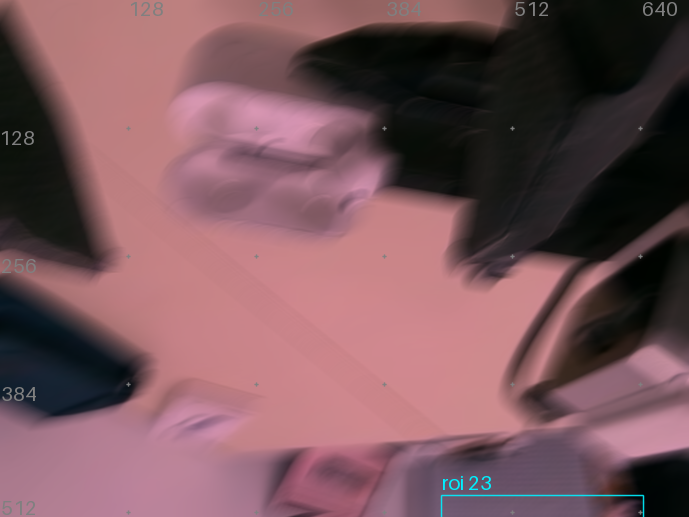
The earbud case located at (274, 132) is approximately 5.1 centimetres in width.
